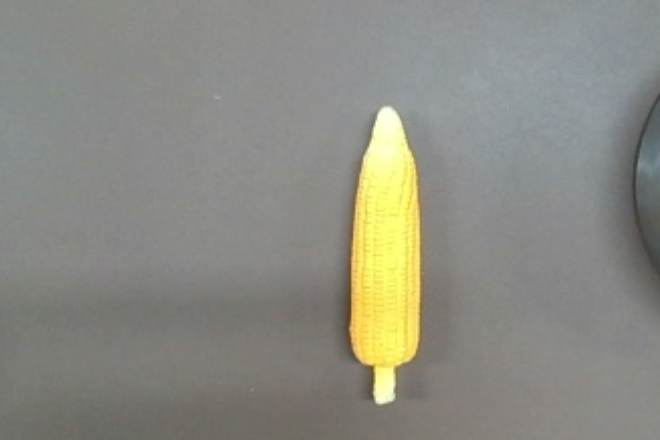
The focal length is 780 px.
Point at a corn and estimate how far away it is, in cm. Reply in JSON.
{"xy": [388, 225], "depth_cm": 52.4}
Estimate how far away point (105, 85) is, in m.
0.557
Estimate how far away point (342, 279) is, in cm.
57.9
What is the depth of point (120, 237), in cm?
57.5
